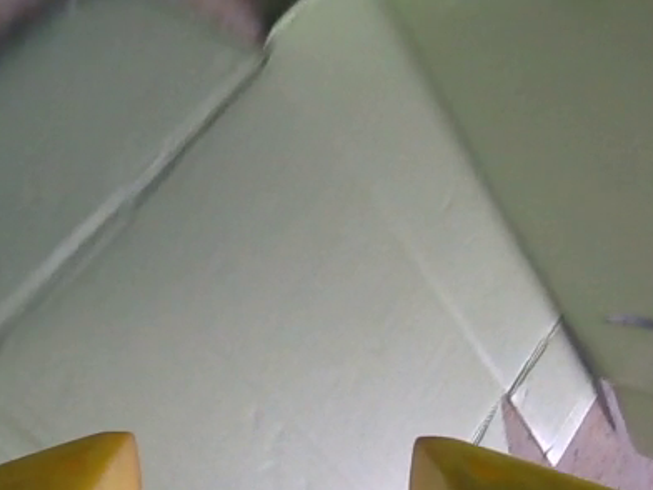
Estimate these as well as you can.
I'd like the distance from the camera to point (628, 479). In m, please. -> Maybe 0.29 m.
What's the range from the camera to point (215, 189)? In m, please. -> Estimated at 0.15 m.
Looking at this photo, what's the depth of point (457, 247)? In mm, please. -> Somewhere near 208 mm.
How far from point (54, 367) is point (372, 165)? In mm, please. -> It comes to 99 mm.
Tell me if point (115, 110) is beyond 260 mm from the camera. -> no
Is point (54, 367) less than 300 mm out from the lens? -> yes
